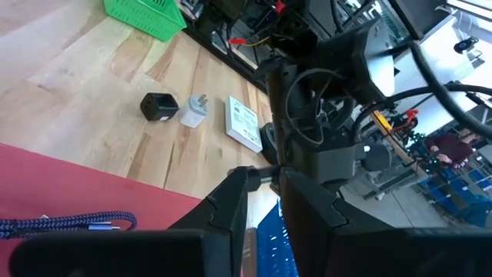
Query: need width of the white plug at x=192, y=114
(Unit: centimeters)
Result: It measures about 3.5 cm.
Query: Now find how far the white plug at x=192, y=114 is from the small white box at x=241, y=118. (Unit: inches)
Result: Somewhere around 5.6 in.
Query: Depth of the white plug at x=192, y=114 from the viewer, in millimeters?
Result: The camera is 392 mm from the white plug at x=192, y=114.
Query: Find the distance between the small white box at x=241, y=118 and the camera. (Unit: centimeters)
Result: That's 51.3 cm.
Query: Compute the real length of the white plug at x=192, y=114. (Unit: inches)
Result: Probably 2.2 in.
